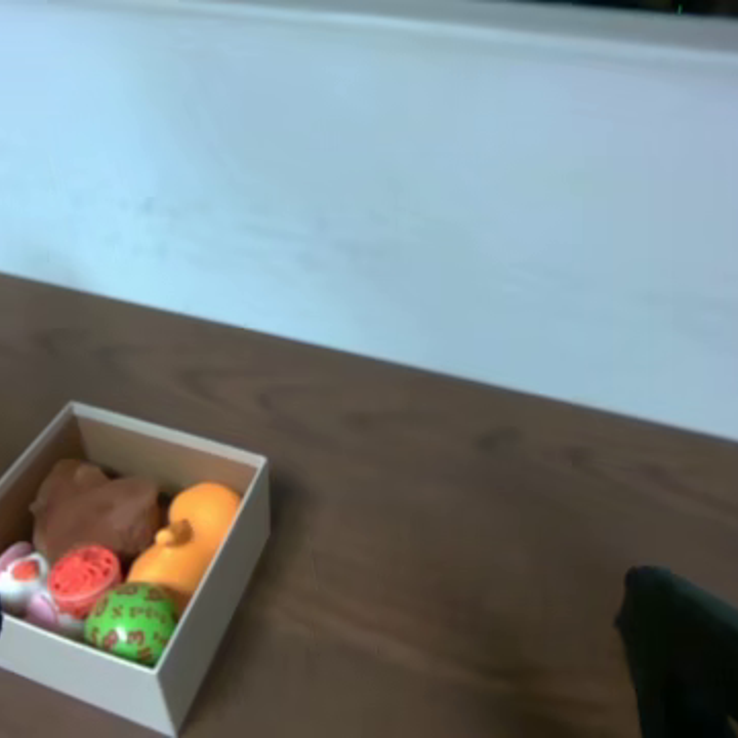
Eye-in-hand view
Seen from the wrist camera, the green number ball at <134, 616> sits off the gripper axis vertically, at 25.8 centimetres down.
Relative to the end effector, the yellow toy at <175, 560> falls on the left.
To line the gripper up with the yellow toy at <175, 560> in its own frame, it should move 9.7 centimetres to the left and 26.5 centimetres down.
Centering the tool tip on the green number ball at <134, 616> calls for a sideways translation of 11.3 centimetres to the left.
